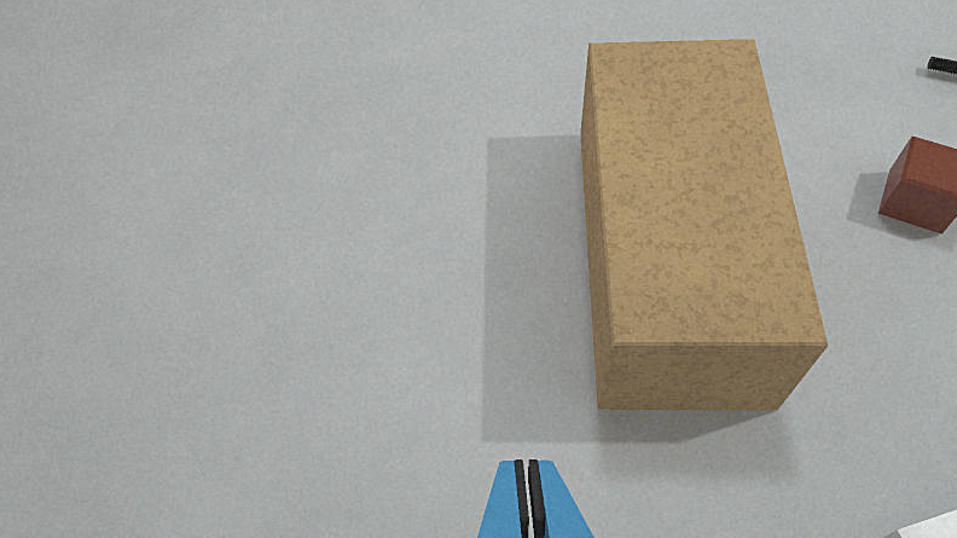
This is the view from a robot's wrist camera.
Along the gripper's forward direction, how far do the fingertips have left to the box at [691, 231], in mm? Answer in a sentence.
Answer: Projected onto the approach axis, the distance from the fingertips to the box at [691, 231] comes to 113 mm.
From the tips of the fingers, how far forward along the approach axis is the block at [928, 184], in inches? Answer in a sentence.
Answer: The along-axis distance from the fingertips to the block at [928, 184] works out to 6.2 in.
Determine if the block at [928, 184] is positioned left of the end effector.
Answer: No.
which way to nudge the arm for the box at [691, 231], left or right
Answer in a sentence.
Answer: To grasp the box at [691, 231], the jaws have to slide right.
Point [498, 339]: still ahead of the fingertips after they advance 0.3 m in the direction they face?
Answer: No.
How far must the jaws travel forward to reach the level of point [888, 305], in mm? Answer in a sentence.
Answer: In the gripper's forward direction, the gap from the tips to point [888, 305] measures 141 mm.
